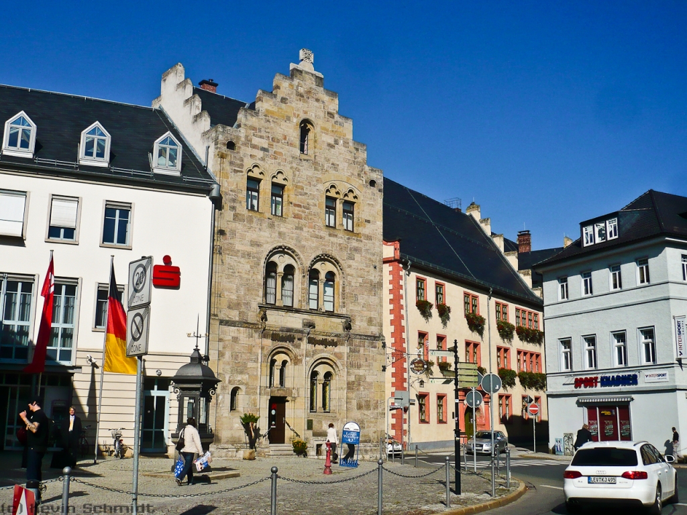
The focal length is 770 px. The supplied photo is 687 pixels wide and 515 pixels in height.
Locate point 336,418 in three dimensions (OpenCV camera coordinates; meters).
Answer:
(-0.33, 7.53, 35.91)

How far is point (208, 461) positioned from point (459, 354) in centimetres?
2816

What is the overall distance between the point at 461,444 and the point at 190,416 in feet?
75.9

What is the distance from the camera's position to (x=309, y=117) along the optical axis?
3778 cm

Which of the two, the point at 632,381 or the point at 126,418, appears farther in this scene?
the point at 632,381

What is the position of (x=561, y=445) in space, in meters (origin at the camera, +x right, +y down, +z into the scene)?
(11.21, 9.66, 39.53)

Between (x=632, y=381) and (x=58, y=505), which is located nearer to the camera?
(x=58, y=505)

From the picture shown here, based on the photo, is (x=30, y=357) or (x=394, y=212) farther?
(x=394, y=212)

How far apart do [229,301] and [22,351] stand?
27.5 feet

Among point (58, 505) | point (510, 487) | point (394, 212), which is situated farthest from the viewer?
point (394, 212)

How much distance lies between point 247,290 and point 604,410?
1851cm

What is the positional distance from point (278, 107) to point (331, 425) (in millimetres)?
16185

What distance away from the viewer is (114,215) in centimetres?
3117

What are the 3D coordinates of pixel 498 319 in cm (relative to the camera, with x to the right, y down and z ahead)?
(1029, 411, 5100)

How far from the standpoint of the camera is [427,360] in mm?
42594

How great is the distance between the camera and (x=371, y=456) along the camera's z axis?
1436 inches

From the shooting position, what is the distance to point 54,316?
2930cm

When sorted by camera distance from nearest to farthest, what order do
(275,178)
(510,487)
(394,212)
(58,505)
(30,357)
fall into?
(58,505) < (510,487) < (30,357) < (275,178) < (394,212)

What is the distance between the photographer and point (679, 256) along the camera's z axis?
36156 millimetres

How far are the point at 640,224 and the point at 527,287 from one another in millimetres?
19387

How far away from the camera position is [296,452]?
33.4 meters

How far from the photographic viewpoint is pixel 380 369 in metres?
38.2

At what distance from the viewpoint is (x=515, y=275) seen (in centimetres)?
5722
